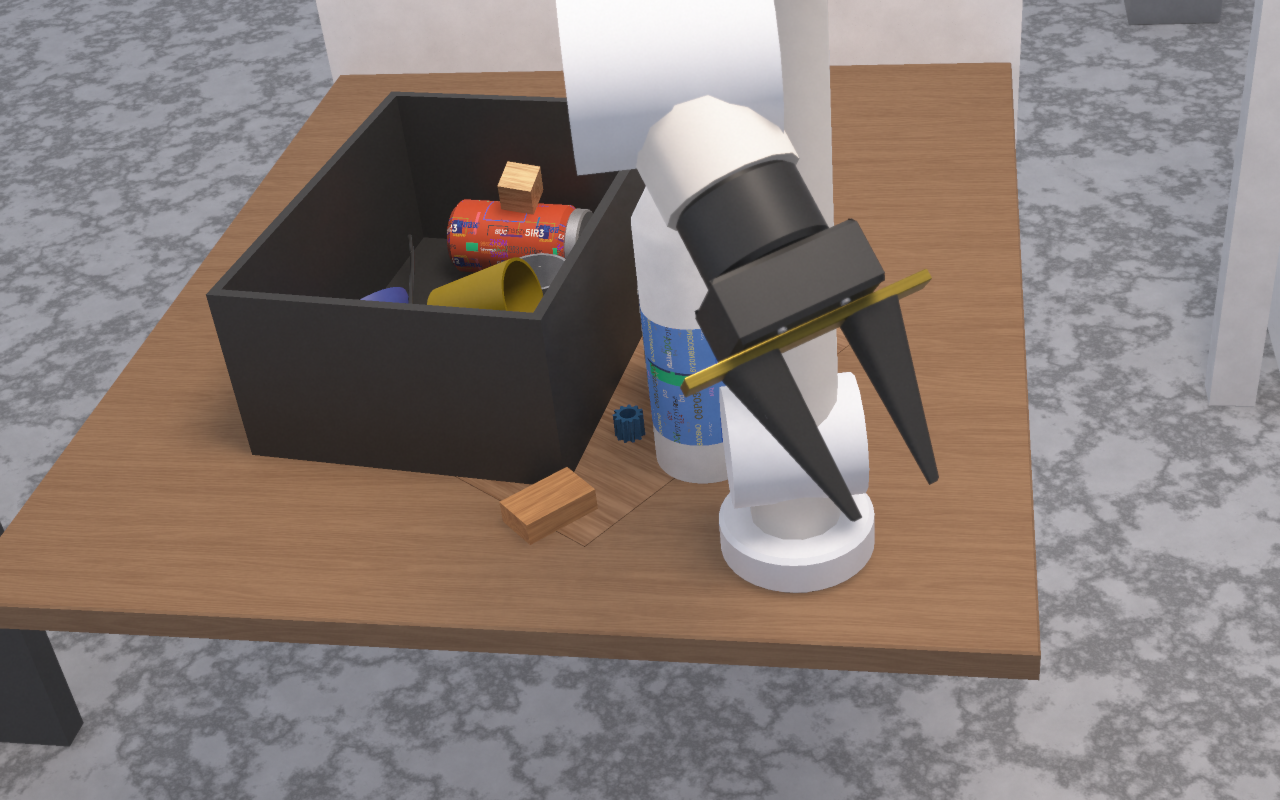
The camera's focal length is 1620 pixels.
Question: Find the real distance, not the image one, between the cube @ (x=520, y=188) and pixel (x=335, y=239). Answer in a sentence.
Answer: The cube @ (x=520, y=188) and pixel (x=335, y=239) sit about 0.6 feet from each other.

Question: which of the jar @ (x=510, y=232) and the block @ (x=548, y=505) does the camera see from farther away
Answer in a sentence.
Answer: Comparing the block @ (x=548, y=505) and the jar @ (x=510, y=232), the more distant object is the jar.

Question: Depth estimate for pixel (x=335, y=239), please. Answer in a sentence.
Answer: The range from the camera to pixel (x=335, y=239) is 5.1 feet.

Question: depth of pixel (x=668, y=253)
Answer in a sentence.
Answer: The depth at pixel (x=668, y=253) is 4.1 feet.

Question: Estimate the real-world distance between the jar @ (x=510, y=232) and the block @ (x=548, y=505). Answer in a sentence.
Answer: The Euclidean distance from the jar @ (x=510, y=232) to the block @ (x=548, y=505) measures 1.3 feet.

